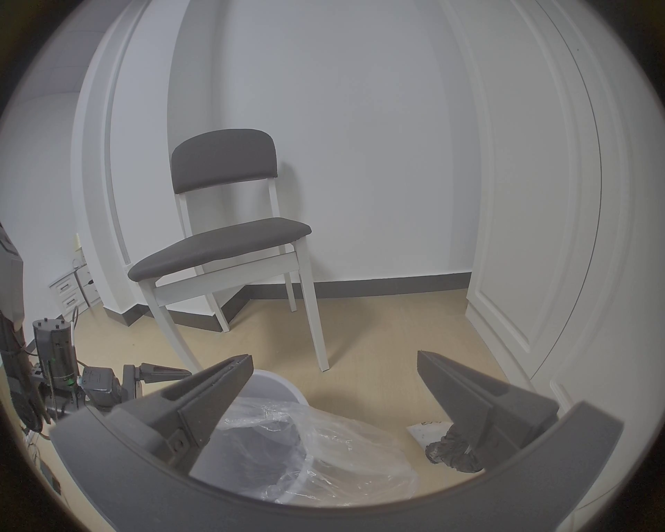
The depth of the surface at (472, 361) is 43.8 cm.
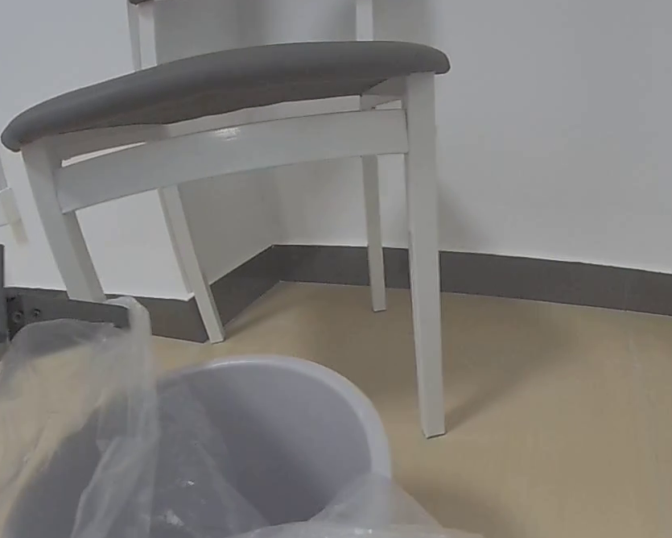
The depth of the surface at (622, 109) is 60.4 cm.
